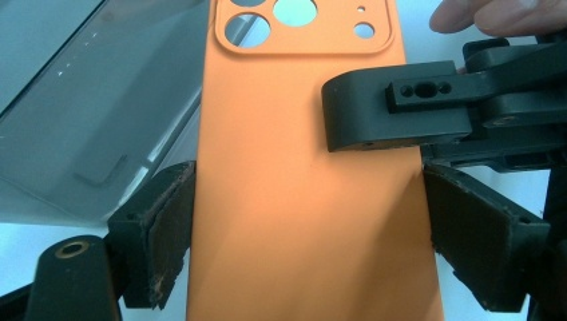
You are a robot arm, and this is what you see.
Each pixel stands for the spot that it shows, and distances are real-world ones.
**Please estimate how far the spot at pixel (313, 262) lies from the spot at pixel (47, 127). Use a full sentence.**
As the crow flies, the spot at pixel (313, 262) to the spot at pixel (47, 127) is 170 millimeters.

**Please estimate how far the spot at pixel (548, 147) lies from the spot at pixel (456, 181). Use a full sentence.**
As the crow flies, the spot at pixel (548, 147) to the spot at pixel (456, 181) is 66 millimeters.

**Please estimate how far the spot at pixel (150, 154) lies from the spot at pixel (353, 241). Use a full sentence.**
As the crow flies, the spot at pixel (150, 154) to the spot at pixel (353, 241) is 129 millimeters.

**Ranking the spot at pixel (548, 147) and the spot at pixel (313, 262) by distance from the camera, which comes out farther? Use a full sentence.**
Out of the spot at pixel (548, 147) and the spot at pixel (313, 262), the one further from the camera is the spot at pixel (548, 147).

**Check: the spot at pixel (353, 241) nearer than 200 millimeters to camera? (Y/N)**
Y

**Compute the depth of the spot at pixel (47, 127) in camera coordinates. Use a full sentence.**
The picture puts the spot at pixel (47, 127) at a depth of 163 millimeters.

